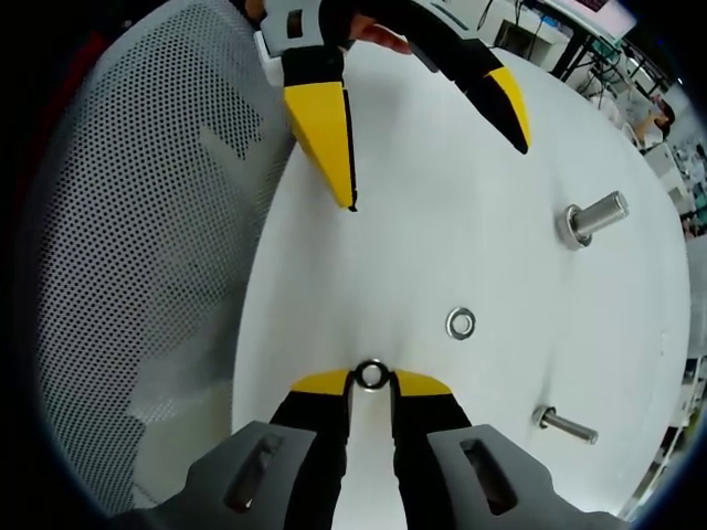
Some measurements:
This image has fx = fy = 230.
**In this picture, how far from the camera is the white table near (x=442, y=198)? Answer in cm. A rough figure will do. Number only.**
14

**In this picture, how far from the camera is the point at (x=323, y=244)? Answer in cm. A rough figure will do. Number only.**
14

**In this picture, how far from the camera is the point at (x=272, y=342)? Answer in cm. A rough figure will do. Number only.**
13

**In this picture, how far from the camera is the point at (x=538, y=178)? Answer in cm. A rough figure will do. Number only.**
15

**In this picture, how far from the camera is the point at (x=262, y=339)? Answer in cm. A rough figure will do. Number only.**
13

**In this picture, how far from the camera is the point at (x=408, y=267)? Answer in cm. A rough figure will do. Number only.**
13

